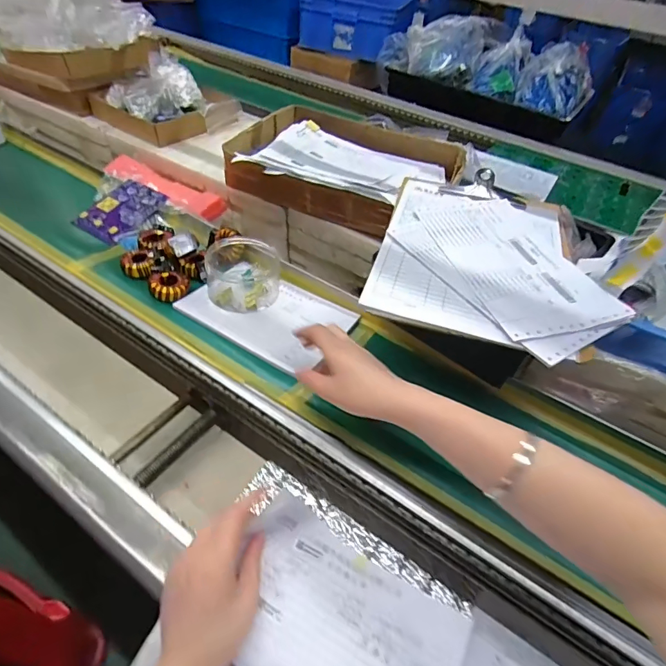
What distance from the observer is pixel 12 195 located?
0.918 m

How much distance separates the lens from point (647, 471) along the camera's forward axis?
0.453 metres

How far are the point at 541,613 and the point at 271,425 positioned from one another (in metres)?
0.302

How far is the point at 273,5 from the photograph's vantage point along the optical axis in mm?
1775

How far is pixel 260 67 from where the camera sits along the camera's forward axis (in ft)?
4.639

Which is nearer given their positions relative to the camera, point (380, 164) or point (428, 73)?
point (380, 164)

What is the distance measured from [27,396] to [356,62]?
1.730m

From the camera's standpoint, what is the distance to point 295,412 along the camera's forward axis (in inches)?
18.15

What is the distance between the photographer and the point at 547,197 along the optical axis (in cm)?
89.8

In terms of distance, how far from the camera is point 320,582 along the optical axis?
13.87 inches

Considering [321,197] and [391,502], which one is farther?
[321,197]

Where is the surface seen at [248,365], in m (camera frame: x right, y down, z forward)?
(-0.099, 0.038, 0.499)

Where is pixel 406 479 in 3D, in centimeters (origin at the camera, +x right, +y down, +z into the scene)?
(7.2, 14.4, 41.5)

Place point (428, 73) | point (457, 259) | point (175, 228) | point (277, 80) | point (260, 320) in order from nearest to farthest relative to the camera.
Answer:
point (457, 259) → point (260, 320) → point (175, 228) → point (428, 73) → point (277, 80)

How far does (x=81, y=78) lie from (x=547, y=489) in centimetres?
100.7

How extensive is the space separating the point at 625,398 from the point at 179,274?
23.88 inches

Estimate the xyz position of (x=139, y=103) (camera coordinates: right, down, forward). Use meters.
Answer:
(-0.375, -0.443, 0.824)

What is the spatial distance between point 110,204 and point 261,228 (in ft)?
0.808

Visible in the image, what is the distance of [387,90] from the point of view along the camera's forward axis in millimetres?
1278

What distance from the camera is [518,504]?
297mm

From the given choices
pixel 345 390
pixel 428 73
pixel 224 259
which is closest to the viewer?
pixel 345 390

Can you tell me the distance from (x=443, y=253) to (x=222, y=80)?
1046 mm

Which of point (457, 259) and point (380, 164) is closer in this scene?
point (457, 259)
